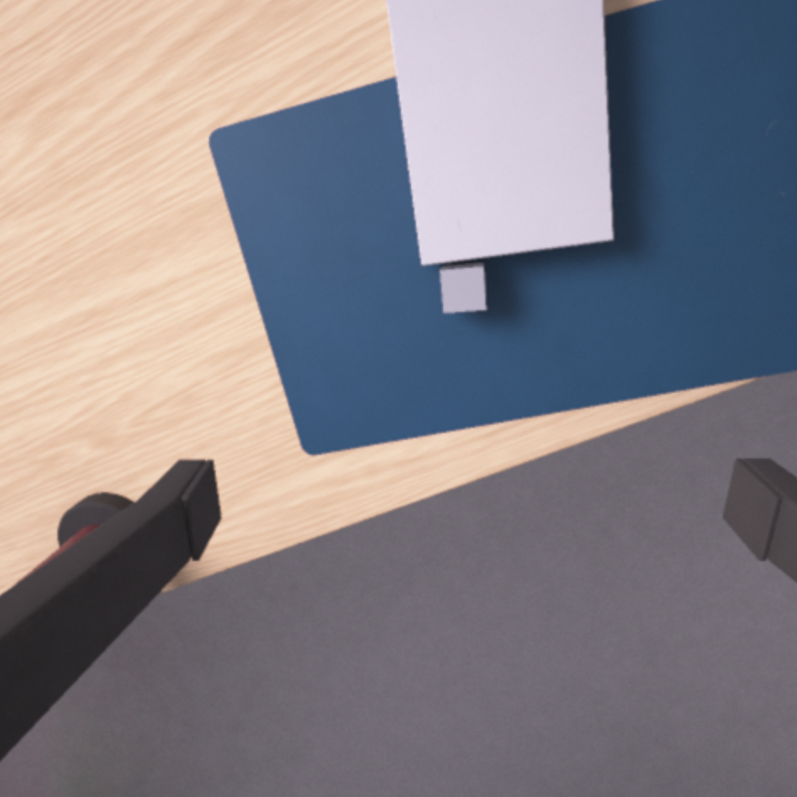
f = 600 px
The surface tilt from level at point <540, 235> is 0°.
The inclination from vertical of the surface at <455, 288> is 90°.
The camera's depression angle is 70°.
